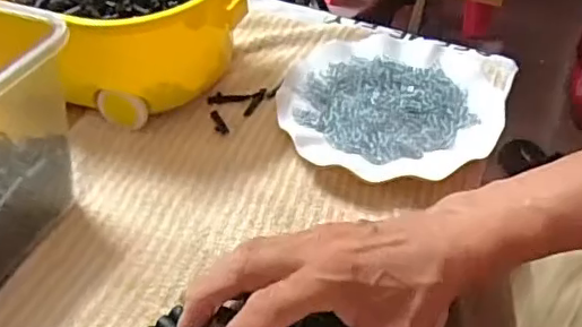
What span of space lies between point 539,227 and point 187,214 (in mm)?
241

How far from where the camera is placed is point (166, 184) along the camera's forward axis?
487 mm

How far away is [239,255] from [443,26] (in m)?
1.262

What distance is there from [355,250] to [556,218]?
0.414 ft

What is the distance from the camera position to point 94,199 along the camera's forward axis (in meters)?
0.481

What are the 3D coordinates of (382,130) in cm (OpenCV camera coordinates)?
(7.5, -2.7, 50.7)

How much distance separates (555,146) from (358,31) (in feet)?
2.930

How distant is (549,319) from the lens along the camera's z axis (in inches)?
18.03

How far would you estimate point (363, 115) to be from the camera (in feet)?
1.705

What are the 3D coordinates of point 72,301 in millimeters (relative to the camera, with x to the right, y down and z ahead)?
(-130, 83, 426)

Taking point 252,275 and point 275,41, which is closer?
point 252,275

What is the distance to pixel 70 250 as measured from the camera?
17.94 inches

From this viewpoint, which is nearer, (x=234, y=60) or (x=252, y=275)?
(x=252, y=275)

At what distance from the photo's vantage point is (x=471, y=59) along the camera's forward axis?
0.575m

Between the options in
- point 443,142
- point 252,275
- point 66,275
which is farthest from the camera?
point 443,142

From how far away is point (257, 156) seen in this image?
20.08 inches

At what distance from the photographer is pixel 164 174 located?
497 millimetres

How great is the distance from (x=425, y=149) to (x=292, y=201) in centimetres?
11.3

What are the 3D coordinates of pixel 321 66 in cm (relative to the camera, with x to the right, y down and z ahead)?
(2.8, -8.6, 55.5)

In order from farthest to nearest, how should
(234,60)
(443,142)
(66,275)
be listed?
(234,60)
(443,142)
(66,275)

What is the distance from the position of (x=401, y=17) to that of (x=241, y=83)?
97.2 cm

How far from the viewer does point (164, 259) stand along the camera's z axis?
1.455 ft

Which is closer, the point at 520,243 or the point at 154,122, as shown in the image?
the point at 520,243
